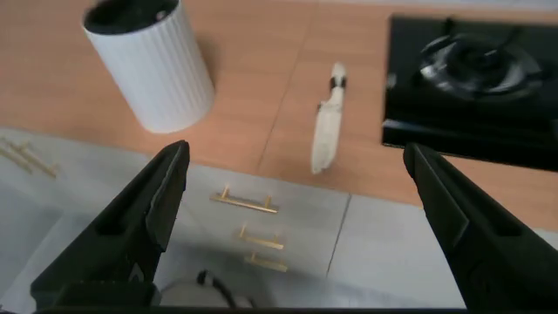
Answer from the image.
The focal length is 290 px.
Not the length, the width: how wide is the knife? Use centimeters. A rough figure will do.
4 centimeters
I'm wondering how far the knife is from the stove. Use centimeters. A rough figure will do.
29 centimeters
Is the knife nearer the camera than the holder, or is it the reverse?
the holder
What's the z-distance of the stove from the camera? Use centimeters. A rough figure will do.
52 centimeters
